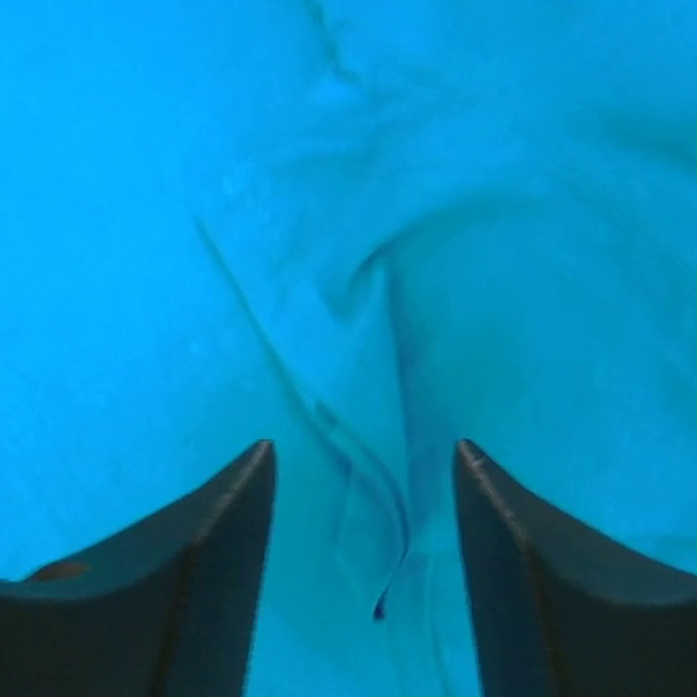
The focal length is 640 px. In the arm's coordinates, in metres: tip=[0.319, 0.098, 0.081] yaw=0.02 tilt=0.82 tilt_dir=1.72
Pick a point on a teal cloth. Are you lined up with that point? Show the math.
Teal cloth: pixel (365, 222)
Where the gripper would land if lowered straight down: (391, 418)
Gap right in the image ≈ -0.010 m
Gap up in the image ≈ 0.064 m
Image right, in the arm's axes = (cos(yaw), sin(yaw)) = (cos(0.02), sin(0.02)) = (1.000, 0.020)
Image up, in the arm's axes = (-sin(yaw), cos(yaw)) = (-0.020, 1.000)
Move = gap right × image right + gap up × image up = -0.010 × (1.000, 0.020) + 0.064 × (-0.020, 1.000) = (-0.011, 0.064) m
Target = tip + move = (0.319, 0.098) + (-0.011, 0.064) = (0.308, 0.162) m
Length of the move = √((-0.011)² + 0.064²) = 0.065 m
Lined up (within 0.02 m)? 0.065 ≥ 0.02, so no
